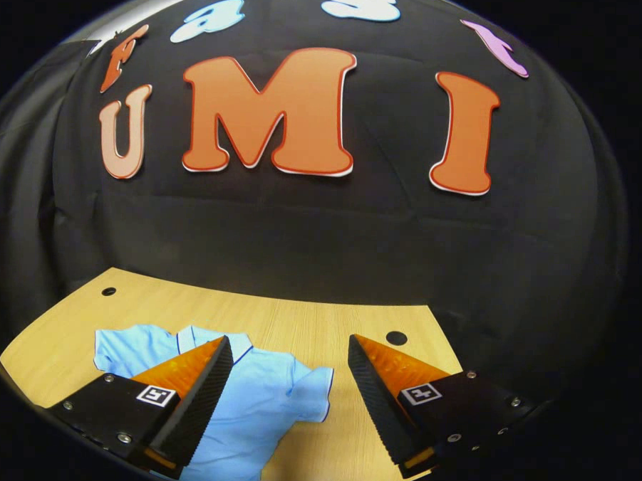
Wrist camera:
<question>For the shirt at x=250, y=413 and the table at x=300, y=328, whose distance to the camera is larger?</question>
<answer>the table</answer>
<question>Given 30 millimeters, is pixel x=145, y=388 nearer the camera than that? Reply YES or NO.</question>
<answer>NO</answer>
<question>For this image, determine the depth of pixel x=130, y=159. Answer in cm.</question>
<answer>approximately 40.0 centimeters</answer>
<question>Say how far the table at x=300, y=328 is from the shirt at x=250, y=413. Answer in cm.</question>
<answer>approximately 24.7 centimeters</answer>
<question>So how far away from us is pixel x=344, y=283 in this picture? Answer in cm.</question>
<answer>approximately 53.1 centimeters</answer>
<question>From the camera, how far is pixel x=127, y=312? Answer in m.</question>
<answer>approximately 0.395 meters</answer>
